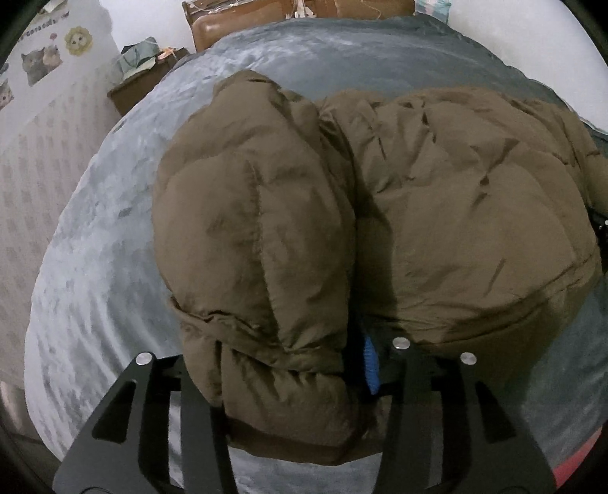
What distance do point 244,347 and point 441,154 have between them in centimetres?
16.1

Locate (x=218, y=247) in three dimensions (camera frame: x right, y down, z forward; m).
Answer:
(-0.028, 0.000, 0.072)

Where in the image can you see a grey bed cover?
[95, 247]

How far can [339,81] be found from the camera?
1.263 ft

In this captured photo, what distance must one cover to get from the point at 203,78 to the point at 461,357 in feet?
2.842

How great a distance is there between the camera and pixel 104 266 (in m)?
0.210

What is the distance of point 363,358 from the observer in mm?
75

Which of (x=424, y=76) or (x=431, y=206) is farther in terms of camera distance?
(x=424, y=76)

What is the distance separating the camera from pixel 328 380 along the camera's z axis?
67 mm

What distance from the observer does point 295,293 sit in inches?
2.92

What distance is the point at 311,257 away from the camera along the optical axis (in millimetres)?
79

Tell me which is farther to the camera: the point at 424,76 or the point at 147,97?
the point at 147,97

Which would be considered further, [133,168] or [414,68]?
[414,68]

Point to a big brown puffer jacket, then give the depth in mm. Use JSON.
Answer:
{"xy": [437, 198], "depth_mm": 123}

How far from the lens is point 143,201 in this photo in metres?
0.259

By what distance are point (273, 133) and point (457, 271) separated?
116 mm

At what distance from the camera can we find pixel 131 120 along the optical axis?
49.2 cm

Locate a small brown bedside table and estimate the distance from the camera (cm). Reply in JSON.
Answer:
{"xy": [133, 87], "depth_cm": 108.2}

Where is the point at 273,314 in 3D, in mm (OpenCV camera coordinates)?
(-10, 21, 72)

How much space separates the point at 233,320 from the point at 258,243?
0.087ft
